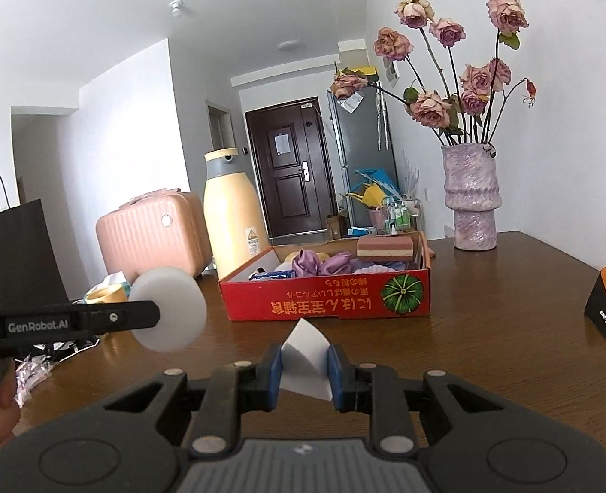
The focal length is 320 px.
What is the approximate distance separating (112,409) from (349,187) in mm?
3229

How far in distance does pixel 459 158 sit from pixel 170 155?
9.205 feet

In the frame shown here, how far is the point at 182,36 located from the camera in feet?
8.508

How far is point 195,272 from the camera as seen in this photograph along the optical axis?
0.773 m

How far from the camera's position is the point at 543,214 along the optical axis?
61.4 cm

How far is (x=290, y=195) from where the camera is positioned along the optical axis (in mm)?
4968

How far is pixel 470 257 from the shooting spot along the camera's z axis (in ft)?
1.979

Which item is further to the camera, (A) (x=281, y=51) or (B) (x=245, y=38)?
(A) (x=281, y=51)

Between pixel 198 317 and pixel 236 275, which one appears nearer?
pixel 198 317

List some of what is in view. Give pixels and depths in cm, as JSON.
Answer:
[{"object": "white foam wedge", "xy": [306, 359], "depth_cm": 11.6}, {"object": "counter", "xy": [497, 352], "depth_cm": 29.1}]

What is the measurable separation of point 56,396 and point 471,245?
2.736 ft

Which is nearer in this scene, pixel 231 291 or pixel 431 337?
pixel 431 337

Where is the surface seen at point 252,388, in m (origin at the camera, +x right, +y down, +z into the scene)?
(-0.015, 0.041, 0.086)

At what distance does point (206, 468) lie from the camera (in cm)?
4.5

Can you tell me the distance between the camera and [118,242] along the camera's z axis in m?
0.756

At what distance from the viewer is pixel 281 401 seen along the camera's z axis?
0.294 metres

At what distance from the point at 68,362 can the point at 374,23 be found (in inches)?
123.43

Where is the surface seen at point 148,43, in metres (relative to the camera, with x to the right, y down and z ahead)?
(-1.548, -2.096, 2.475)
